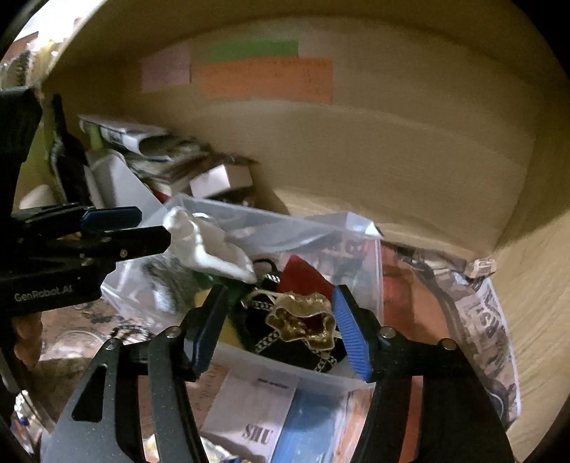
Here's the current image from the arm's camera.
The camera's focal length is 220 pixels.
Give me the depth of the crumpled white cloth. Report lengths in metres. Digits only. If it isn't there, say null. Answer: 0.204
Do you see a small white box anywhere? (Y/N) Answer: Y.
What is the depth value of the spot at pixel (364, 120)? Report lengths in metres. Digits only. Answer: 0.239
